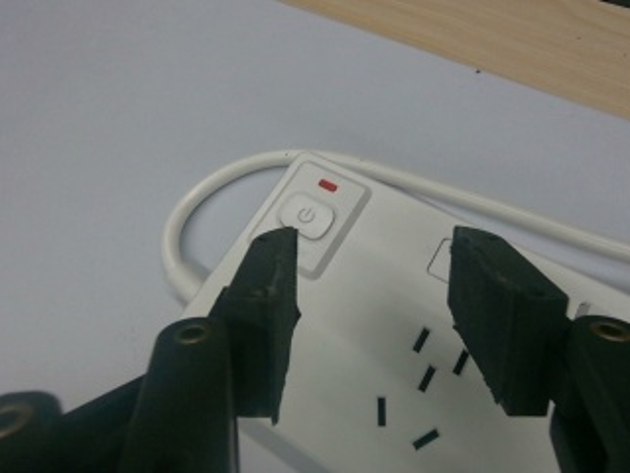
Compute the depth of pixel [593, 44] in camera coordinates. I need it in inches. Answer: 8.7 in
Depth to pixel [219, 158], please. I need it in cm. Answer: 19.8 cm
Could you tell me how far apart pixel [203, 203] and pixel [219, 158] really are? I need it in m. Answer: 0.024 m
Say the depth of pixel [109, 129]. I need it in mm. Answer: 216 mm
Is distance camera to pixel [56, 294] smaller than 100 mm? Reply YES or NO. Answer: NO
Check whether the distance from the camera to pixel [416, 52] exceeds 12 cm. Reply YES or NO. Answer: YES
